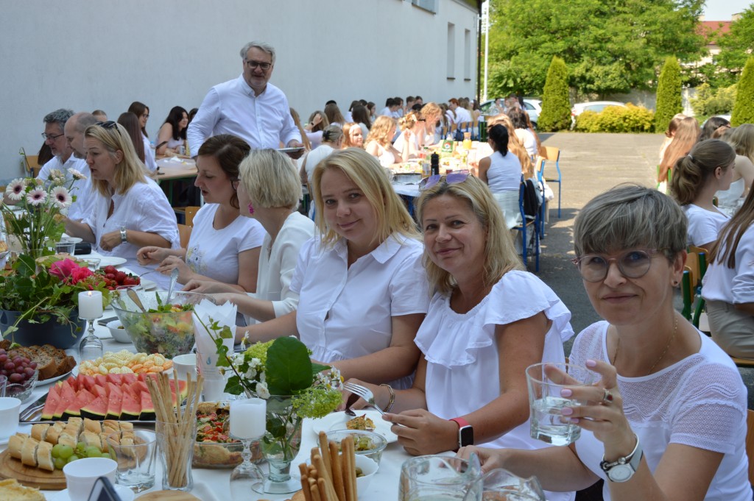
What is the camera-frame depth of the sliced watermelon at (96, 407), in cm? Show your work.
Edges: (80, 409), (107, 409)
True size parallel to the image plane ≈ 7.0 cm
Apparent size = 107 - 80 = 27 px
Focal length ≈ 730 px
Depth = focal length × true size / apparent size = 730 × 7.0 / 27 = 189.3 cm
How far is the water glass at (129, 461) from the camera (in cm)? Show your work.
Edges: (135, 429), (136, 492)
True size parallel to the image plane ≈ 13.8 cm
Apparent size = √((136 - 135)² + (492 - 429)²) = 63 px
Depth = focal length × true size / apparent size = 730 × 13.8 / 63 = 159.9 cm
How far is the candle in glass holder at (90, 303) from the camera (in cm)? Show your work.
Edges: (90, 290), (90, 320)
True size parallel to the image plane ≈ 11.0 cm
Apparent size = 320 - 290 = 30 px
Depth = focal length × true size / apparent size = 730 × 11.0 / 30 = 267.7 cm
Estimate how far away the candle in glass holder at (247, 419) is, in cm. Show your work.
Edges: (247, 398), (247, 440)
True size parallel to the image plane ≈ 8.7 cm
Apparent size = 440 - 398 = 42 px
Depth = focal length × true size / apparent size = 730 × 8.7 / 42 = 151.2 cm
